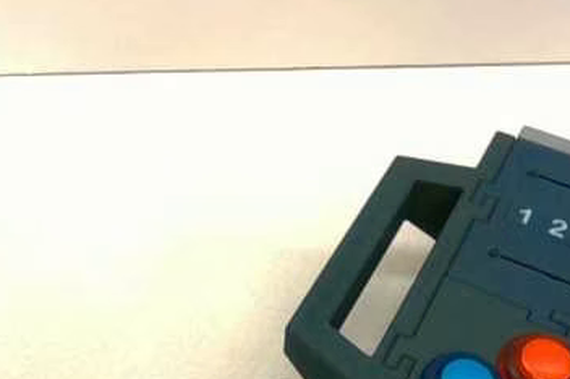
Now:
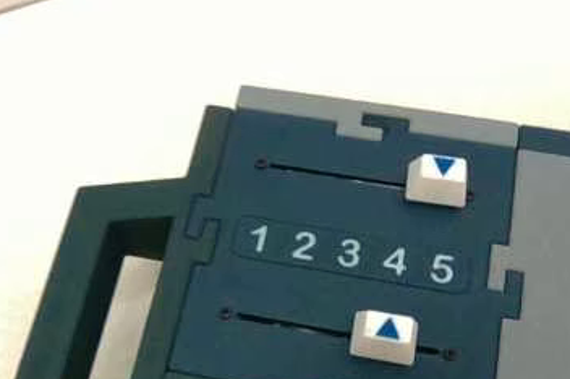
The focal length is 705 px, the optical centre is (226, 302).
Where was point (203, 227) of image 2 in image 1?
[484, 200]
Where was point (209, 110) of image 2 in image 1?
[498, 134]
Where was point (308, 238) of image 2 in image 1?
[561, 224]
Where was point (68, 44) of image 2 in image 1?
[357, 100]
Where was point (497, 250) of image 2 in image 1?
out of view
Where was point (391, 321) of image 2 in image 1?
out of view
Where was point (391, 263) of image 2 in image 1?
out of view
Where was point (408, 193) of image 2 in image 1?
out of view
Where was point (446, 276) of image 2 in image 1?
out of view
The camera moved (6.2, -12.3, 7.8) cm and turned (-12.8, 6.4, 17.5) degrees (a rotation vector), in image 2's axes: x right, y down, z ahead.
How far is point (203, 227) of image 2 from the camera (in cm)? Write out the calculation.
In image 1: (484, 200)
Lens distortion: small
Without the rotation = (484, 200) rotated by (12.8, -6.4, -17.5) degrees = (345, -27)
Parallax in y = -27 - 227 = -254 px
Pixels from centre = -27 - 302 = -329 px
Depth = (focal length · move down - pixels from centre · move ahead) / parallax = (705 · (-12.3) - (-329) · 7.8) / (-254) = (-8671.5 - (-2566.2)) / (-254) = -6105.3 / (-254) = 24.0 cm
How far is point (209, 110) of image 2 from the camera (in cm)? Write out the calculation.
In image 1: (498, 134)
Lens distortion: small
Without the rotation = (498, 134) rotated by (12.8, -6.4, -17.5) degrees = (342, -103)
Parallax in y = -103 - 110 = -213 px
Pixels from centre = -103 - 302 = -405 px
Depth = (focal length · move down - pixels from centre · move ahead) / parallax = (705 · (-12.3) - (-405) · 7.8) / (-213) = (-8671.5 - (-3159)) / (-213) = -5512.5 / (-213) = 25.9 cm
